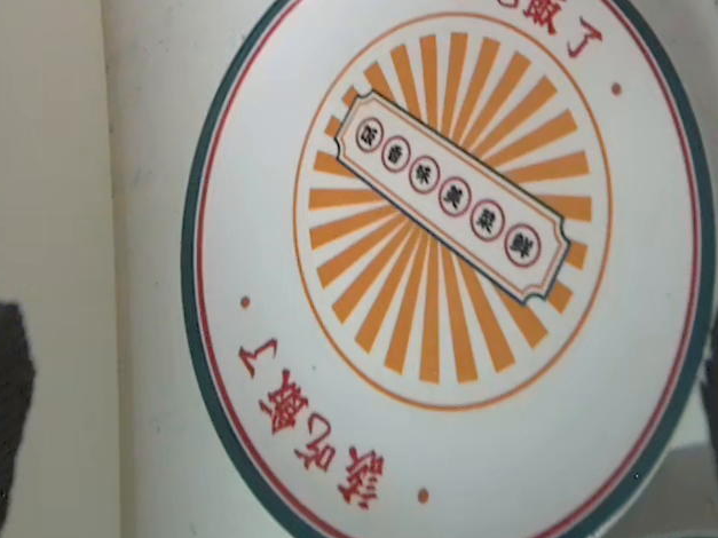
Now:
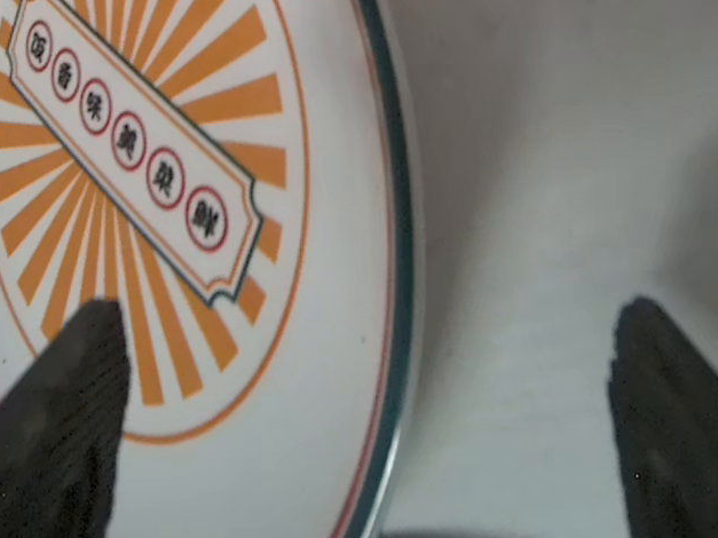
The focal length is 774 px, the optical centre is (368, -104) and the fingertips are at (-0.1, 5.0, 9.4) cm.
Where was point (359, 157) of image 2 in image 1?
[653, 197]
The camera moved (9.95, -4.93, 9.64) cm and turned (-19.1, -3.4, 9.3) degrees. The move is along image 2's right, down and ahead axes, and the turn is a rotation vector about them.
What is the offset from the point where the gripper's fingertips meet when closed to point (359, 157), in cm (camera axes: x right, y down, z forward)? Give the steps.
Same point in image 1: (653, 197)
Lens distortion: small
Corrected for the turn = (653, 197) rotated by (19.1, 3.4, -9.3) degrees = (711, -121)
Disparity in x = 711 - 359 = 352 px
Pixels from centre = 711 - 368 = 343 px
Depth = (focal length * move right - pixels from centre * move ahead) / disparity = (774 * 9.95 - 343 * 9.64) / 352 = (7701.3 - 3306.52) / 352 = 4394.78 / 352 = 12.5 cm
Right of the camera ≈ -0.1 cm
Down from the camera ≈ 3.9 cm
From the fingertips = (right, down, depth) - fingertips = (-0.1, 3.9, 12.5) - (-0.1, 5.0, 9.4) = (0.0, -1.1, 3.1) cm
If I closed now, would that point be between the fingertips? no
